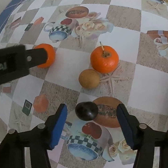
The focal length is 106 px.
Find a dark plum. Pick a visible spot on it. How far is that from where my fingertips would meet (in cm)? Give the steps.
Where the fingertips would meet: pixel (91, 108), depth ≈ 12.9 cm
Dark plum: pixel (86, 110), depth ≈ 11.5 cm
Forward = object depth − fingertip depth = 11.5 − 12.9 = -1.4 cm
Right of the fingertips ≈ -0.6 cm
Down from the fingertips ≈ -0.1 cm
Straight-line distance = √(forward² + right² + down²) = √((-1.4)² + (-0.6)² + (-0.1)²) = 1.5 cm
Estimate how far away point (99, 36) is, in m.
0.163
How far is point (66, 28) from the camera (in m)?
0.182
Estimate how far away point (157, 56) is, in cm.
13.6
